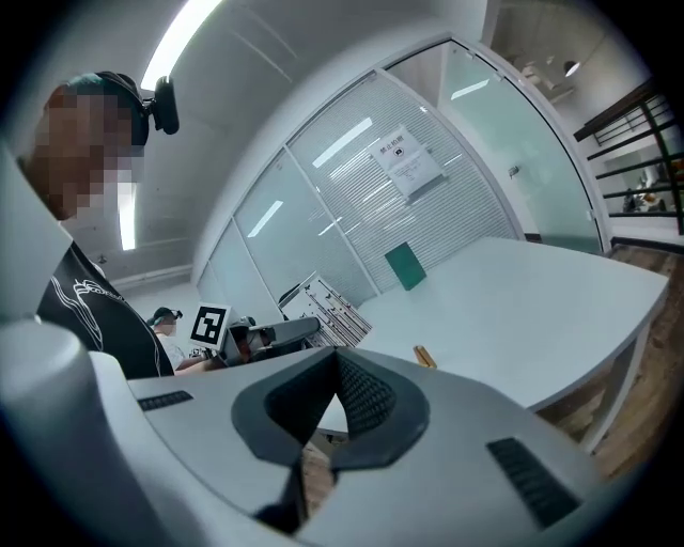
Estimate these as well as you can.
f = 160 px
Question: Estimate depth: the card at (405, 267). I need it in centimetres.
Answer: Looks like 93.2 cm.

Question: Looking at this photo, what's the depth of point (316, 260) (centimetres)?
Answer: 143.7 cm or so.

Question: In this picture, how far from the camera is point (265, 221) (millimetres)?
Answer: 1610 mm, roughly.

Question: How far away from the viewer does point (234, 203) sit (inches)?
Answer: Point (234, 203) sits about 69.8 in away.

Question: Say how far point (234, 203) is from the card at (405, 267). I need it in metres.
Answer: Roughly 2.117 m in a straight line.

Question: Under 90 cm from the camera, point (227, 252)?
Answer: nope

